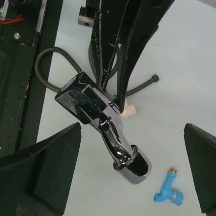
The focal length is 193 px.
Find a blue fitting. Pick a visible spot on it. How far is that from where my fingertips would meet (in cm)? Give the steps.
Where the fingertips would meet: pixel (132, 126), depth ~ 14.9 cm
Blue fitting: pixel (167, 193), depth ~ 56.0 cm
Forward = object depth - fingertip depth = 56.0 - 14.9 = 41.1 cm
Right of the fingertips ~ 9.9 cm
Down from the fingertips ~ 24.4 cm
Total distance = sqrt(forward**2 + right**2 + down**2) = sqrt(41.1**2 + 9.9**2 + 24.4**2) = 48.8 cm
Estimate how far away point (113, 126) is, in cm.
13.9
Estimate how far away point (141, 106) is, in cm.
59.2
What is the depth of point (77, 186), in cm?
48.8
